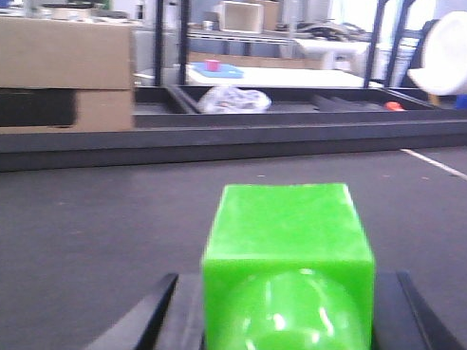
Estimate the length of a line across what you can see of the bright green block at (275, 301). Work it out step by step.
Real size ≈ 3.2 cm
Endpoints: (205, 302), (372, 300)
Size in the image = √((372 - 205)² + (302 - 300)²) = 167 px
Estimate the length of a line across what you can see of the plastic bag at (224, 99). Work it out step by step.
Real size ≈ 26.1 cm
Endpoints: (200, 100), (268, 98)
Size in the image = √((268 - 200)² + (100 - 98)²) = 68 px
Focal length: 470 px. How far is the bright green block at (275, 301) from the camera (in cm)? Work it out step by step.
Distance from the camera = focal length × real size / size in the image = 470 × 3.2 / 167 = 9.0 cm
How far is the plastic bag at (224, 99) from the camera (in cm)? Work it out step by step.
Distance from the camera = focal length × real size / size in the image = 470 × 26.1 / 68 = 180.4 cm
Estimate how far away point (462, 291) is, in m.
0.679
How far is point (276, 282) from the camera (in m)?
0.089
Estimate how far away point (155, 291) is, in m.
0.100
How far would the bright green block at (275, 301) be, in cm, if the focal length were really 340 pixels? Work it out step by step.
Distance from the camera = focal length × real size / size in the image = 340 × 3.2 / 167 = 6.5 cm
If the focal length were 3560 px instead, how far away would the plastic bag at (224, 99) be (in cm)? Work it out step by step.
Distance from the camera = focal length × real size / size in the image = 3560 × 26.1 / 68 = 1366.4 cm
